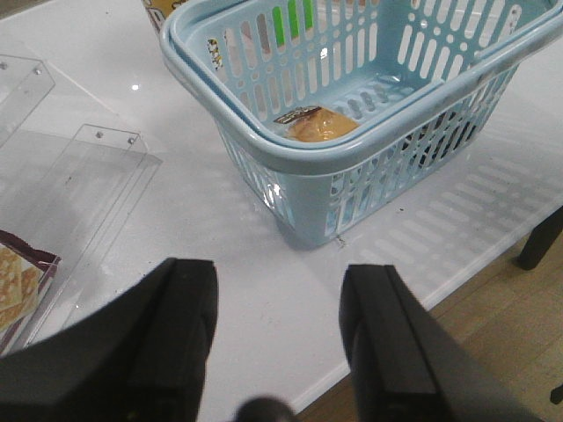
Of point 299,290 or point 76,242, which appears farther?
point 76,242

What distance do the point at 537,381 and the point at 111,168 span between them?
105.7 centimetres

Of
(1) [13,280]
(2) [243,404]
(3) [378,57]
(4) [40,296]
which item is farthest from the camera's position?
(3) [378,57]

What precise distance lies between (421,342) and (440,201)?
1.344 ft

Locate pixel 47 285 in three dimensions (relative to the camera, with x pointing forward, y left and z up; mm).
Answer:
(432, 232, -93)

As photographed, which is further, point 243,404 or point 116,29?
point 116,29

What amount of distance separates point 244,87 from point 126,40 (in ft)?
1.065

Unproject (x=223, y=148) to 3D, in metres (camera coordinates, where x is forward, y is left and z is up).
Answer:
(0.537, 0.073, 0.054)

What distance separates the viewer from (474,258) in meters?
0.425

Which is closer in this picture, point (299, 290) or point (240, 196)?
point (299, 290)

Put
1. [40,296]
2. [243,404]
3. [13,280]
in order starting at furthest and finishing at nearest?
[40,296] → [13,280] → [243,404]

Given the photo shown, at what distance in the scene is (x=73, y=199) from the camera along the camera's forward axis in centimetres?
50.8

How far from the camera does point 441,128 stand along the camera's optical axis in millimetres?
393

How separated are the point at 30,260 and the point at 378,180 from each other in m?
0.335

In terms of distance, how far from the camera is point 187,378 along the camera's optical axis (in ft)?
0.255

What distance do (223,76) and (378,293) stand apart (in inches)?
15.08

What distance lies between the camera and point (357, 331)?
0.314 ft

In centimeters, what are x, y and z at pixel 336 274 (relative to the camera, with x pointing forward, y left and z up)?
(42.6, -5.4, -8.2)

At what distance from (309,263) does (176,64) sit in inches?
8.87

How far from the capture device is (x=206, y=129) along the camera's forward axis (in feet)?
1.830

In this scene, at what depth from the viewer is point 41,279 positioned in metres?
0.421

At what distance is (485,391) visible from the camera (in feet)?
0.227

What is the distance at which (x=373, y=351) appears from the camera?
3.19 inches
